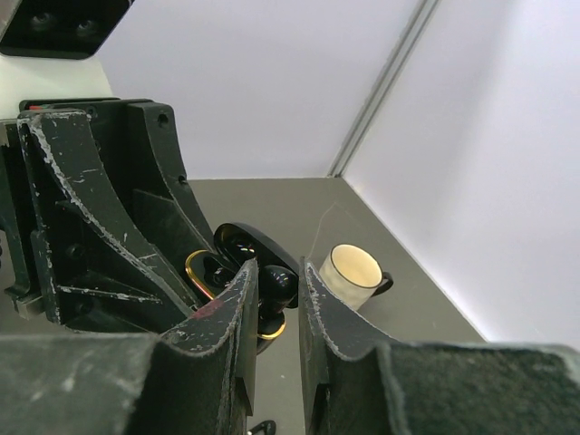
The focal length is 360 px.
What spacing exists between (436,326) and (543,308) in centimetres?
18.0

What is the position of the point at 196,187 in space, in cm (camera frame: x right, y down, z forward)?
(-17.7, -6.3, 67.0)

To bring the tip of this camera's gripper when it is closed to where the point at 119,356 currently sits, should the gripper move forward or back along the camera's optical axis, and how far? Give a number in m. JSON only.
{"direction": "back", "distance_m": 0.116}

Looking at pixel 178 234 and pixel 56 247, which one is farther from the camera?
pixel 178 234

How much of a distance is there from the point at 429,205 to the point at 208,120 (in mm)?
488

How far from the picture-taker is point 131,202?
0.185 metres

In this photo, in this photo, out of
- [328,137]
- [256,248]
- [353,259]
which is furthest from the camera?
[328,137]

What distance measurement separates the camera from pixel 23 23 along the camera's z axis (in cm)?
12.8

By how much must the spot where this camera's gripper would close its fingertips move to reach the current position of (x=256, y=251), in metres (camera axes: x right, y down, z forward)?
(-0.011, -0.006, 0.015)

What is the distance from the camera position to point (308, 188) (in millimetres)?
824

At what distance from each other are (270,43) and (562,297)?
65.7 cm

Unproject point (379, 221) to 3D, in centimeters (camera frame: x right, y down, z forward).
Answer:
(20.9, 0.3, 83.3)

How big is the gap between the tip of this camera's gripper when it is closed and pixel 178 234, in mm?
62

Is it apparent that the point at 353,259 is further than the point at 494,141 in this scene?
No

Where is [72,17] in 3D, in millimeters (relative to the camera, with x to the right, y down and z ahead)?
(-85, -79, 137)

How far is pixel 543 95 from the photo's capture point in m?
0.583

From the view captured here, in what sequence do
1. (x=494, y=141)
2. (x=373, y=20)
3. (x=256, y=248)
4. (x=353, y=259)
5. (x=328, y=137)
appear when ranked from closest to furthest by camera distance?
(x=256, y=248)
(x=353, y=259)
(x=494, y=141)
(x=373, y=20)
(x=328, y=137)

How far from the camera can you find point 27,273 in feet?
0.511

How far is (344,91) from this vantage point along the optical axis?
789 millimetres

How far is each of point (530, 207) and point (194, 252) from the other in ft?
2.104

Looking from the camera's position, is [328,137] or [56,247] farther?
[328,137]

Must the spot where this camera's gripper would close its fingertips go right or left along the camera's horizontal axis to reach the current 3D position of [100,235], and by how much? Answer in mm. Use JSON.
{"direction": "left", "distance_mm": 72}

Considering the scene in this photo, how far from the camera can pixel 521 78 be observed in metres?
0.606

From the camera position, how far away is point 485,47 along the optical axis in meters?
0.649

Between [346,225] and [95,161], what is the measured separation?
0.660 m

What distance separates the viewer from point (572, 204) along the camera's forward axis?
0.562m

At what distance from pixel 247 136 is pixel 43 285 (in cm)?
62.5
